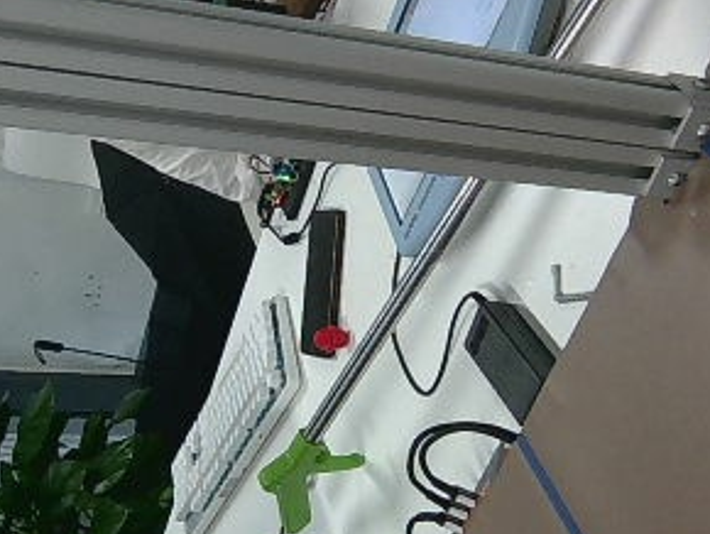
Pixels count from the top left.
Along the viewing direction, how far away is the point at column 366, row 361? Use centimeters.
100.7cm.
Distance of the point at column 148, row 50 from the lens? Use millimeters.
500mm.
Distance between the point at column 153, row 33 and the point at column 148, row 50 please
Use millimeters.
9mm.
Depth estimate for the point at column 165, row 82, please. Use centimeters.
50.6cm.
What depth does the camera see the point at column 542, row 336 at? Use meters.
0.883m.
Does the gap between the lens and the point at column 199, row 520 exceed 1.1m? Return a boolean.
True
